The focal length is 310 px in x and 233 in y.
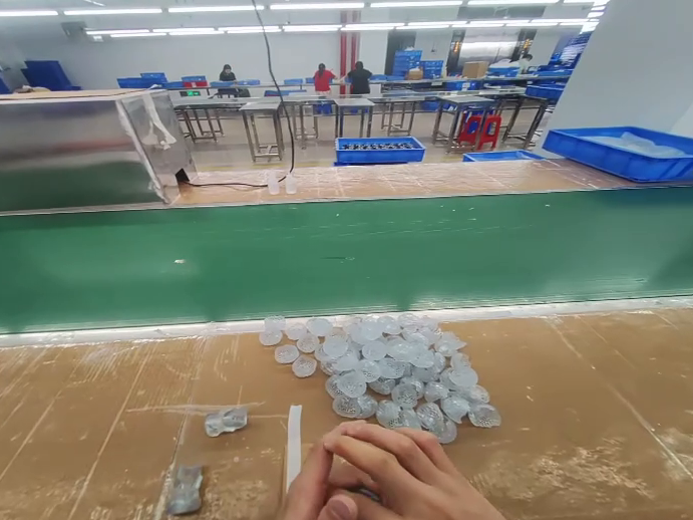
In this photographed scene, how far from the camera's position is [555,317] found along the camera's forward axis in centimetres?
59.3

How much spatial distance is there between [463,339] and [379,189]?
750 mm

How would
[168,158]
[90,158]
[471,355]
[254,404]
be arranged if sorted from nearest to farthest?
[254,404]
[471,355]
[90,158]
[168,158]

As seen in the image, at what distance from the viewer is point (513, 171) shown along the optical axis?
130.3 centimetres

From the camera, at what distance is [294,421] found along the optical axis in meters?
0.414

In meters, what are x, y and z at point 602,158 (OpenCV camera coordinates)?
(1.001, -0.531, 1.287)

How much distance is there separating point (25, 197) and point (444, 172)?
1566 mm

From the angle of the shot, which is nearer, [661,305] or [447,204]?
[661,305]

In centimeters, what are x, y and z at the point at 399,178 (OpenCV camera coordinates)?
(19.8, -41.0, 118.8)

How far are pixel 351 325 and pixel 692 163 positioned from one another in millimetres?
1473

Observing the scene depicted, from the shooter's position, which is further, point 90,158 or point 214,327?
point 90,158

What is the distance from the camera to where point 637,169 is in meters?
1.202

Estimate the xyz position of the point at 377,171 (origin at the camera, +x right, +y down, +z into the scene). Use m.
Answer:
(0.120, -0.474, 1.258)

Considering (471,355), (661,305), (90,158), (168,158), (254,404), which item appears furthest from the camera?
(168,158)

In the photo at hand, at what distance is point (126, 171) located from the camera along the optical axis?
0.928 m

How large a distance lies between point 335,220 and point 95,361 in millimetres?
683

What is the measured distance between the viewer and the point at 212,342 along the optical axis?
0.517 m

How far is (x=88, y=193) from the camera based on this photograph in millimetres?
1010

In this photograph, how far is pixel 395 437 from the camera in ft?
0.787

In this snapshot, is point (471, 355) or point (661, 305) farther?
point (661, 305)

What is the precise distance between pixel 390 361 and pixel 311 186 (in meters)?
0.853

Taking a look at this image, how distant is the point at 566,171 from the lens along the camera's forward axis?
1326 millimetres

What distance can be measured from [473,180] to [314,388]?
3.659 ft
